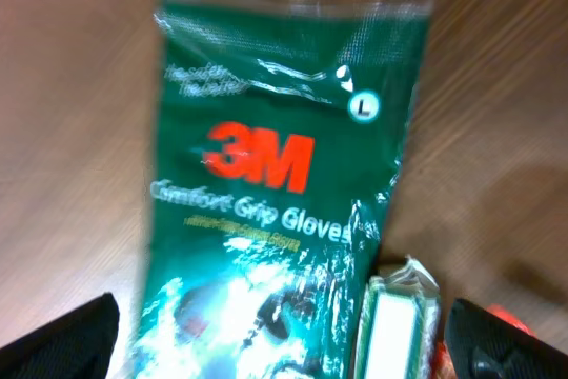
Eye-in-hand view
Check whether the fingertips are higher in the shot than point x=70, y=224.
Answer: No.
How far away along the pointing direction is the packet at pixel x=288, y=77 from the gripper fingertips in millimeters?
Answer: The packet at pixel x=288, y=77 is 119 mm ahead.
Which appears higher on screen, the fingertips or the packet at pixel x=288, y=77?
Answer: In the shot, the packet at pixel x=288, y=77 appears higher than the fingertips.
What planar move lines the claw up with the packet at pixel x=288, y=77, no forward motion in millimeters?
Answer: Needs 3 mm to the right and 49 mm up to point at the packet at pixel x=288, y=77.
